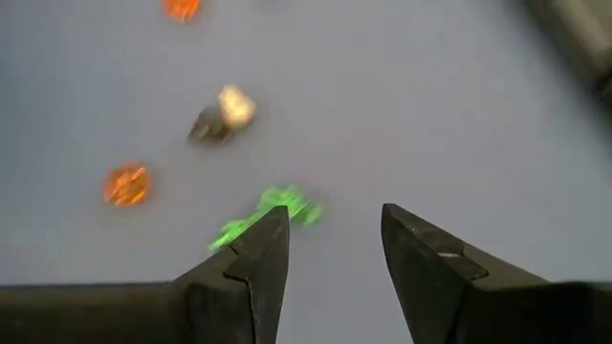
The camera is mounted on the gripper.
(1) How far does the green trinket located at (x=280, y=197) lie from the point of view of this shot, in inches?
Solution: About 7.5 inches.
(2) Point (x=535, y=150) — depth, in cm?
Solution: About 21.2 centimetres from the camera.
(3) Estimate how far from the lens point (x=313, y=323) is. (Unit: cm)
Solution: Point (x=313, y=323) sits about 18.9 centimetres away.
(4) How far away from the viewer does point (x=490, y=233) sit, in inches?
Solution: 8.0 inches or so.
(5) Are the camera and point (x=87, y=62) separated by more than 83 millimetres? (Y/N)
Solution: Y
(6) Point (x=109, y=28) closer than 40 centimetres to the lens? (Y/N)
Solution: Y
